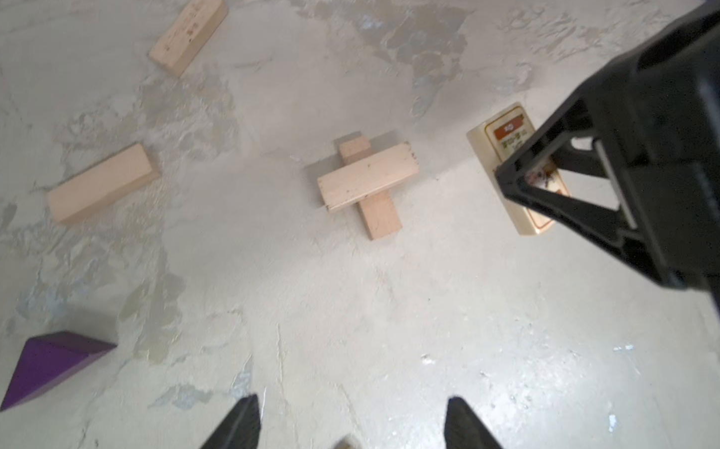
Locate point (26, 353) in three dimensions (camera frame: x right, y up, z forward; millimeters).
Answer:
(-209, -75, 213)

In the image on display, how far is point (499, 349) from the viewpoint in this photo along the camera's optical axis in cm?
26.2

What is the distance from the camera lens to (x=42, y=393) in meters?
0.24

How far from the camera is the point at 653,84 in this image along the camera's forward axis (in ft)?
0.23

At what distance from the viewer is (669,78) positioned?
0.221 ft

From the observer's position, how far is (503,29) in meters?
0.30

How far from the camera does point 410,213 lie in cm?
27.3

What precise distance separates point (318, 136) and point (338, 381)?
0.578 ft

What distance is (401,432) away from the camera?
25.0 centimetres

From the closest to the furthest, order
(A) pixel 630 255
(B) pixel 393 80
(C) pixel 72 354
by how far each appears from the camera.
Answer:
(A) pixel 630 255, (C) pixel 72 354, (B) pixel 393 80

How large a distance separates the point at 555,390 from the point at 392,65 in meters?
0.27

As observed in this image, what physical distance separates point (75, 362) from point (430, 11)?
0.37 m

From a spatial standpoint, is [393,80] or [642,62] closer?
[642,62]

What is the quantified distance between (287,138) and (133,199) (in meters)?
0.13

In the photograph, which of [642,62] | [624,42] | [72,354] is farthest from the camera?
[624,42]

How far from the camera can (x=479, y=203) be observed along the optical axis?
277mm

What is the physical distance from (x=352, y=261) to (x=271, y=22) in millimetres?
213

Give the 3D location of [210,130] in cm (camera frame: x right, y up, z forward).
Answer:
(-12.5, 7.4, 27.2)

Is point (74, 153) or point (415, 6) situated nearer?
point (74, 153)

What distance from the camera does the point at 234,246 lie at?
0.853 feet

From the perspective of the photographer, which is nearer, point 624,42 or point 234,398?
point 234,398

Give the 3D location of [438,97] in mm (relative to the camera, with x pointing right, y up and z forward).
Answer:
(68, 106, 289)

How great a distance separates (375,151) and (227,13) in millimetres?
180
